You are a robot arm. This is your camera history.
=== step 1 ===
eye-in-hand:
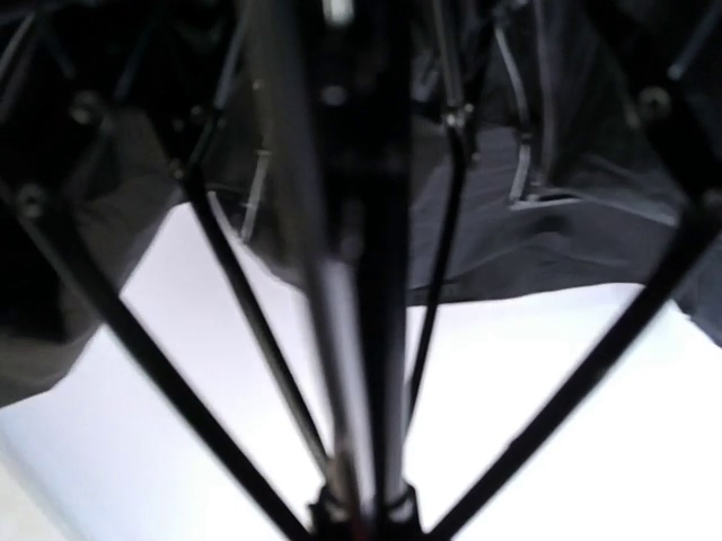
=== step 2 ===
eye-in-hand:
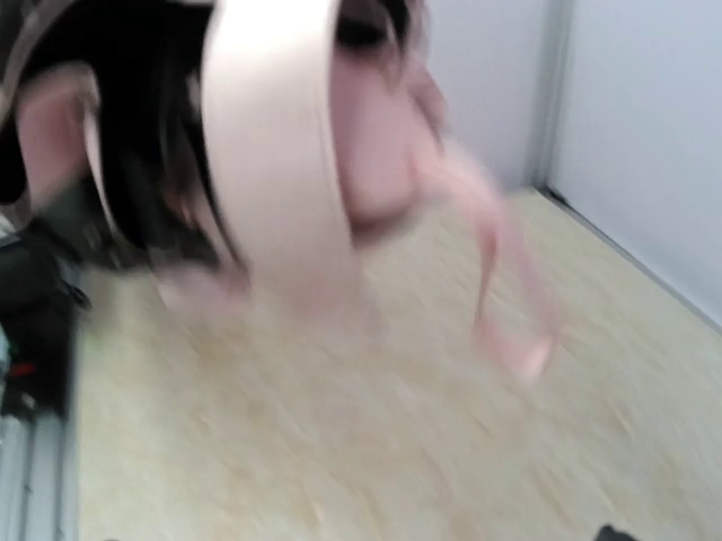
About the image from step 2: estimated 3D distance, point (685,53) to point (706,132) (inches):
4.0
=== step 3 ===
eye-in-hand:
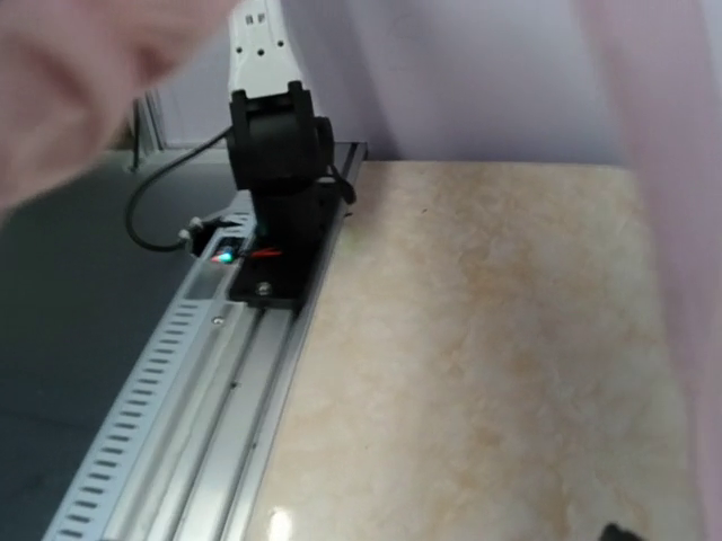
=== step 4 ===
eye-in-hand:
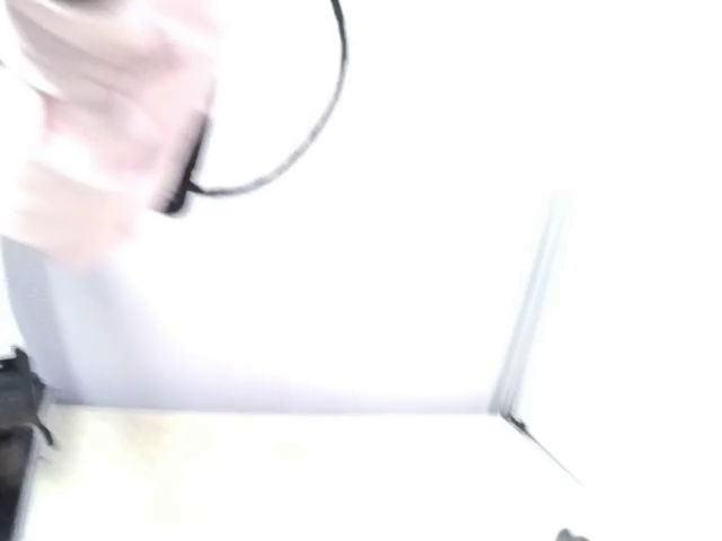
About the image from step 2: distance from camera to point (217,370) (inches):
22.4
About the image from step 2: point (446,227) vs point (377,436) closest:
point (377,436)
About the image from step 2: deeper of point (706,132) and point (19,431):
point (706,132)
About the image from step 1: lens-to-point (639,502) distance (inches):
17.6
